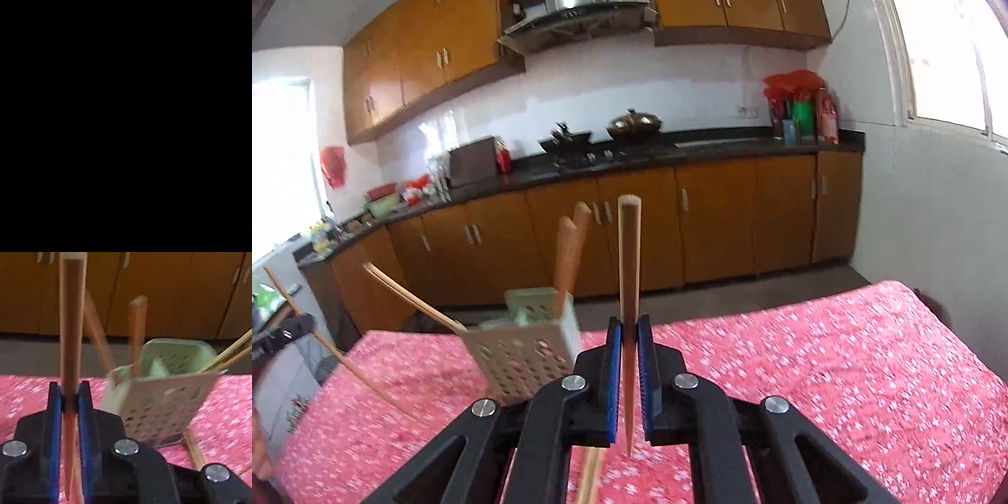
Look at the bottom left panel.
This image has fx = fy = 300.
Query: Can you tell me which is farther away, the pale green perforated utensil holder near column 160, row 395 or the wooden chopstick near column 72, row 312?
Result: pale green perforated utensil holder
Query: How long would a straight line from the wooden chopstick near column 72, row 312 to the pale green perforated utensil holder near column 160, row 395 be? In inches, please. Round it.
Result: 10
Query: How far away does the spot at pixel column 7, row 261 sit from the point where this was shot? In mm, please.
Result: 1255
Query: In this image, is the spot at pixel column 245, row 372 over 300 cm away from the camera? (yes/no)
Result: no
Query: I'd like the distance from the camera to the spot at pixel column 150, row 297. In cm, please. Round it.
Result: 163
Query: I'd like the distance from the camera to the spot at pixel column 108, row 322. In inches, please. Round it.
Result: 65
